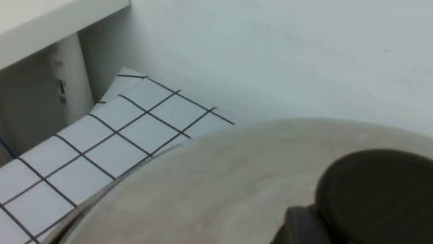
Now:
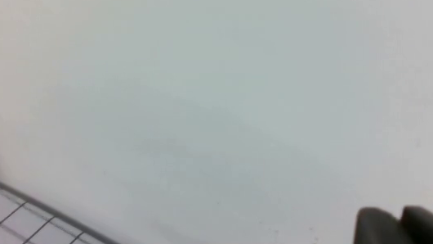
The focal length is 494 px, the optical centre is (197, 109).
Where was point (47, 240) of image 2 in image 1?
[208, 133]
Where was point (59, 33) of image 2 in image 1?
out of view
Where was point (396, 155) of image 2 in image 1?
out of view
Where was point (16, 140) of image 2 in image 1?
[167, 9]
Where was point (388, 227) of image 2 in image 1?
on the gripper
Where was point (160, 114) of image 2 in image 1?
out of view
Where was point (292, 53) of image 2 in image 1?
out of view
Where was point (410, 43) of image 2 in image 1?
out of view
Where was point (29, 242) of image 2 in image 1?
[185, 134]
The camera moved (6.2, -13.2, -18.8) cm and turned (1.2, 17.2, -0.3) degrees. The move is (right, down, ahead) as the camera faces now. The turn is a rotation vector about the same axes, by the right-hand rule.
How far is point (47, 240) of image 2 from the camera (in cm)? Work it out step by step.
Match in image 1: (208, 133)
Lens distortion: small
Without the rotation = (208, 133) rotated by (-1.2, -17.2, 0.3) degrees = (56, 144)
Disparity in y = 144 - 240 = -96 px
Pixels from centre = 144 - 109 = 35 px
Depth = (focal length * move down - pixels from centre * move ahead) / disparity = (494 * (-13.2) - 35 * (-18.8)) / (-96) = (-6520.8 - (-658)) / (-96) = -5862.8 / (-96) = 61.1 cm
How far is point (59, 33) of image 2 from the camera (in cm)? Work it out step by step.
Match in image 1: out of view, so can't triangulate
Estimated depth ~ 52.9 cm
